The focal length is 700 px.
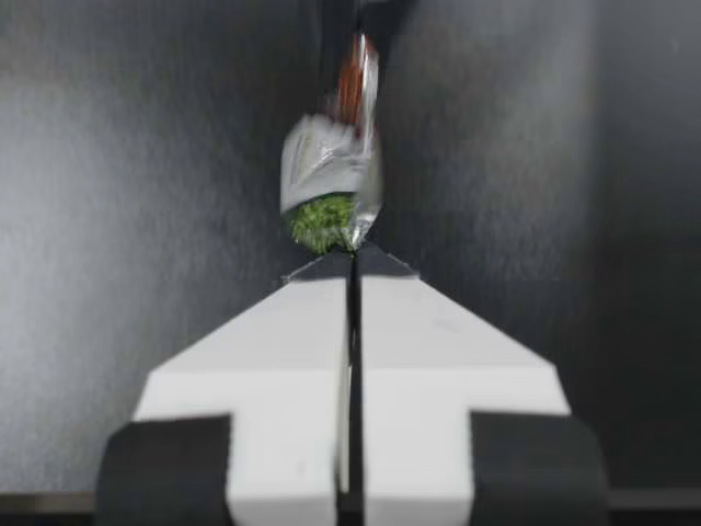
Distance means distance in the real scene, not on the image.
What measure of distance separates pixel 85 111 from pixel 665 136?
0.987 feet

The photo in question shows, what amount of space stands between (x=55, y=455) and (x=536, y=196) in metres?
0.262

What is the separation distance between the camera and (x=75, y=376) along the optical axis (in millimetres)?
321

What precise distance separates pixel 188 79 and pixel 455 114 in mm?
138

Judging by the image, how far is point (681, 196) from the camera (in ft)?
1.192

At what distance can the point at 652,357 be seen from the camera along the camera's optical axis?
0.345 metres

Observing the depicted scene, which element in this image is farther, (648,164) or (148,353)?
(648,164)

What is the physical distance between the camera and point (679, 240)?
0.358m

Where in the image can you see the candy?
(330,181)

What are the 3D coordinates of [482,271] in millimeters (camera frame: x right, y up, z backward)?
(67, 1, -347)

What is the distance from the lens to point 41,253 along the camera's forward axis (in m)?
0.332

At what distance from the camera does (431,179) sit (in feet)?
1.166

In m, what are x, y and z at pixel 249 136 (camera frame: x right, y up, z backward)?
(-0.050, 0.069, -0.353)

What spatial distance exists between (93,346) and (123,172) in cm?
8.6

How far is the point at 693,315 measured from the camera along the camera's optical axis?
1.151ft

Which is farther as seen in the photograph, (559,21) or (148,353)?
(559,21)

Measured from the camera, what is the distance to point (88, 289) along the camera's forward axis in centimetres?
33.0
